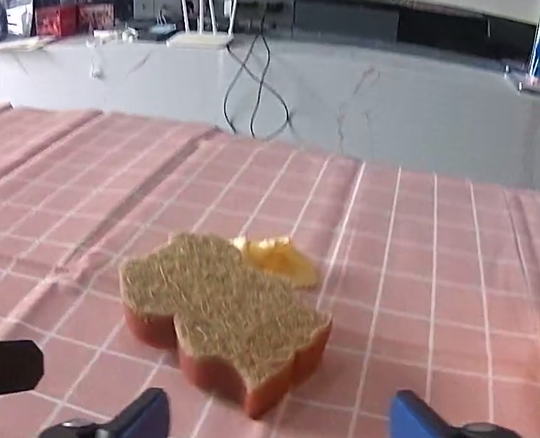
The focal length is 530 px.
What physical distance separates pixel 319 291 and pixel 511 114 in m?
1.251

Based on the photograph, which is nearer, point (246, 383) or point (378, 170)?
point (246, 383)

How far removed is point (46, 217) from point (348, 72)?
1.174 meters

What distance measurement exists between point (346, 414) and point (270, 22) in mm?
1591

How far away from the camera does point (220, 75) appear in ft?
5.108

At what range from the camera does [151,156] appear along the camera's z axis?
21.76 inches

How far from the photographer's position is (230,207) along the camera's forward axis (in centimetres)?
46.2

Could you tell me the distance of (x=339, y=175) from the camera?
1.725ft

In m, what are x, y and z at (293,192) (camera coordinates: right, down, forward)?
(0.021, -0.025, 0.493)

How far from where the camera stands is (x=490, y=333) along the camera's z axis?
32.6 centimetres

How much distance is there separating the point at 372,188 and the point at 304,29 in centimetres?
132.7

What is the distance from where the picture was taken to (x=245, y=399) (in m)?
0.259

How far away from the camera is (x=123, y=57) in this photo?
160.9 cm

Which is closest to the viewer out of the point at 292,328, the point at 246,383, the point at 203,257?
the point at 246,383

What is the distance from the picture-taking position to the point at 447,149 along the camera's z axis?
1.480 metres

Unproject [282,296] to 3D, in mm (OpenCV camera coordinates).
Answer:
(7, 43, 293)

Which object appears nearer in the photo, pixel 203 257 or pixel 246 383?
pixel 246 383

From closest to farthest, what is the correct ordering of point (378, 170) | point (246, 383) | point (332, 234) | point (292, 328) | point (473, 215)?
point (246, 383), point (292, 328), point (332, 234), point (473, 215), point (378, 170)

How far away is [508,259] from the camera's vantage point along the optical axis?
1.340 feet

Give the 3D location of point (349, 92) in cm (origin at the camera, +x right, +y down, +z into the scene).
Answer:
(22.4, -36.2, 148.4)

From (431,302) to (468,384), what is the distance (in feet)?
0.260

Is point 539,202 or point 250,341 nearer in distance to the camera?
point 250,341

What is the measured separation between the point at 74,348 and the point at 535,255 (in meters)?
0.365
